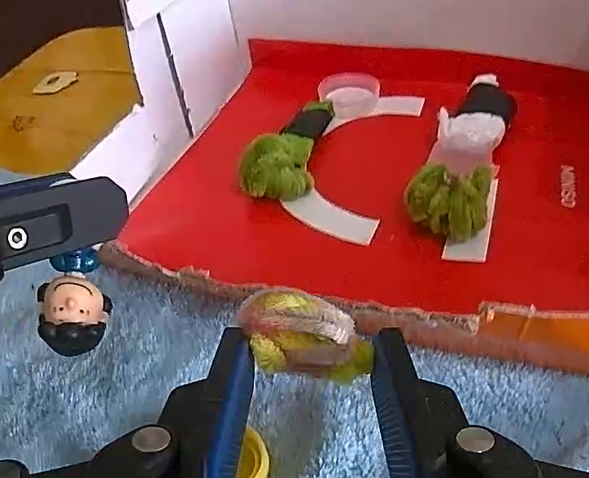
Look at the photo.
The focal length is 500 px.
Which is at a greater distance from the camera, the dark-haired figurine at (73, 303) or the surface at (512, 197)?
The surface at (512, 197) is further.
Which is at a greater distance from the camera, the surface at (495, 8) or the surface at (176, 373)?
The surface at (495, 8) is further.
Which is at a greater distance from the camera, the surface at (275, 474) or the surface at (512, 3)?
The surface at (512, 3) is further.
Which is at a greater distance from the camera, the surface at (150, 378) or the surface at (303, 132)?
The surface at (303, 132) is further.
